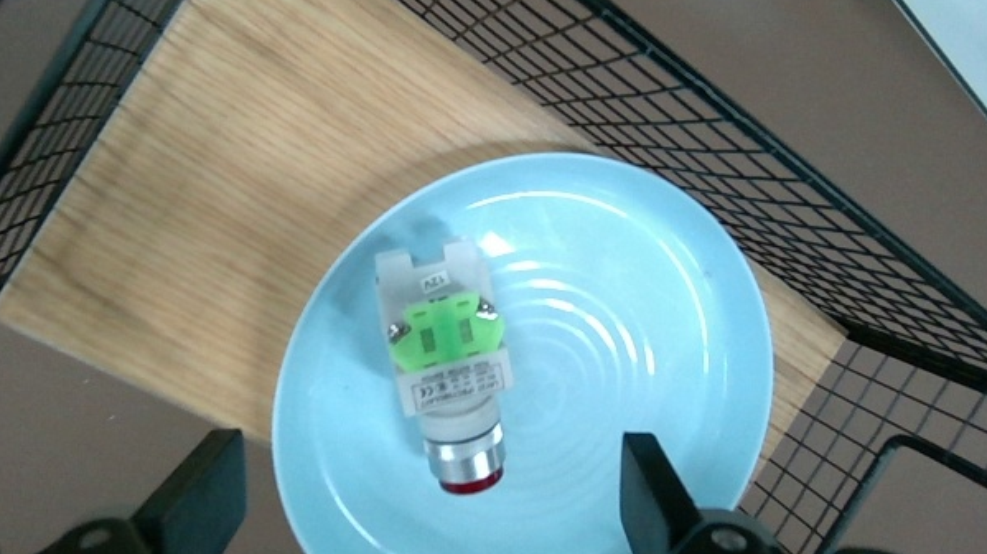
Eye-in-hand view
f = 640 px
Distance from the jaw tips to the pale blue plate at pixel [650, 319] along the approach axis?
Around 8.8 cm
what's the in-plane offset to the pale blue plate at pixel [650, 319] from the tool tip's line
7.9 cm right, 1.8 cm up
